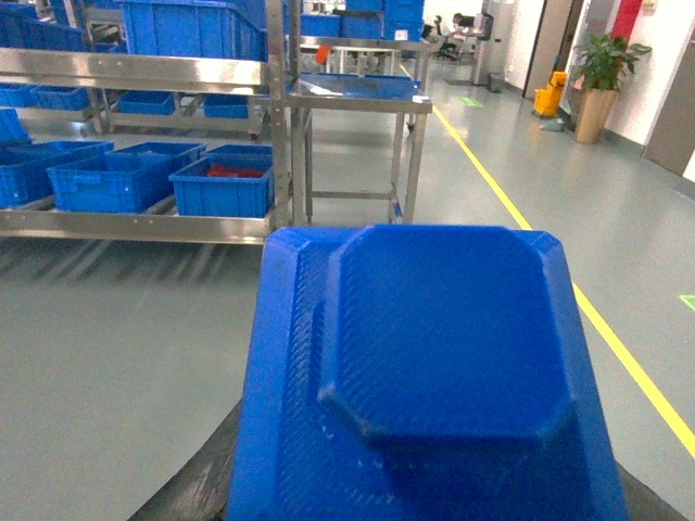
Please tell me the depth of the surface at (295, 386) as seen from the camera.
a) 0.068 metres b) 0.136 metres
a)
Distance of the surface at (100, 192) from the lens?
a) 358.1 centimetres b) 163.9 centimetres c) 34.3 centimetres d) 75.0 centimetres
b)
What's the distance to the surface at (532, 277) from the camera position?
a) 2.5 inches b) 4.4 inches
a)
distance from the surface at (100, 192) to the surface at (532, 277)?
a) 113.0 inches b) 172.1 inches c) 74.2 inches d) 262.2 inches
c)
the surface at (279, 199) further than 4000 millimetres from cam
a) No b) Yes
a)
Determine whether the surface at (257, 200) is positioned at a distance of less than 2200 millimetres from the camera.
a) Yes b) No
a)
